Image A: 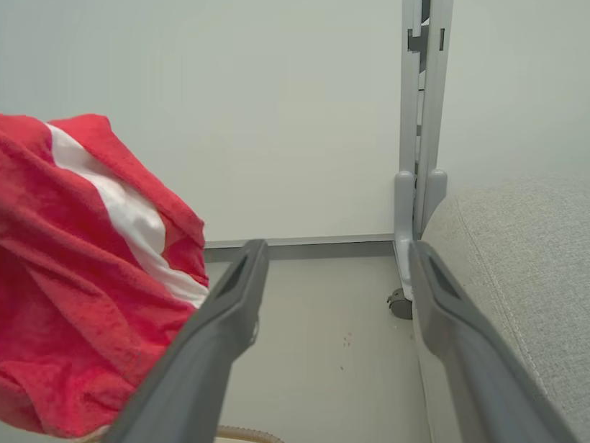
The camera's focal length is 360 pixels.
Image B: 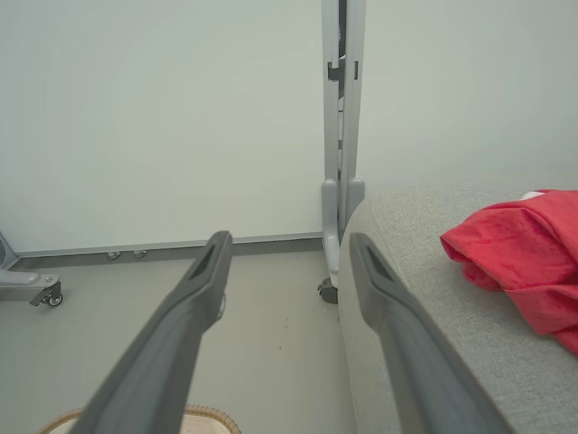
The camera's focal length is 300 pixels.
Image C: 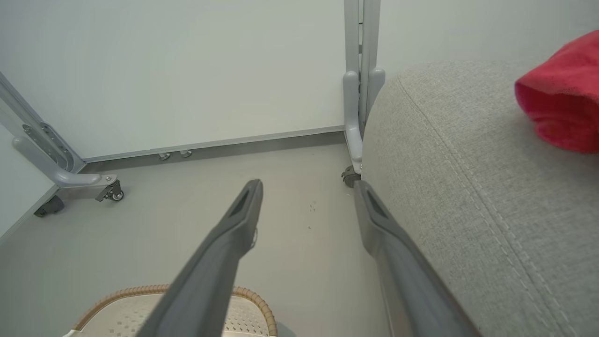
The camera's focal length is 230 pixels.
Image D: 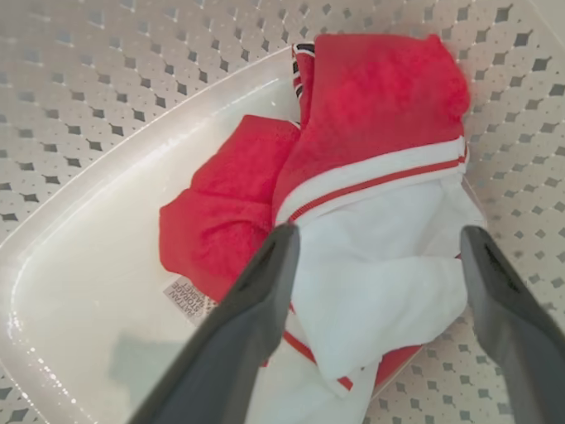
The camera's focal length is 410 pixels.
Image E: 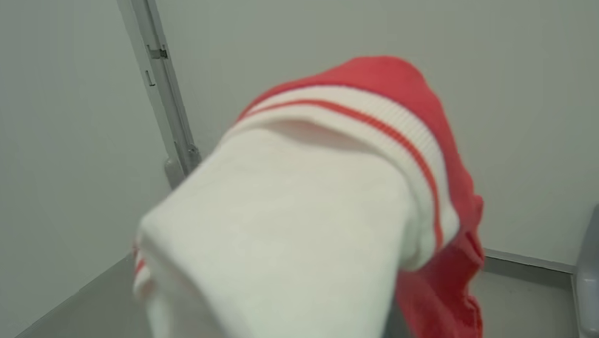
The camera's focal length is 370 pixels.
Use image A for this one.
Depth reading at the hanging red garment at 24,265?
~18.6 centimeters

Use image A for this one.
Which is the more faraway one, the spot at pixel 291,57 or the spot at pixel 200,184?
The spot at pixel 200,184

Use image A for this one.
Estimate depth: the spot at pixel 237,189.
~80.3 centimeters

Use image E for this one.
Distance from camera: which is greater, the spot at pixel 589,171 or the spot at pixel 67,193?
The spot at pixel 67,193

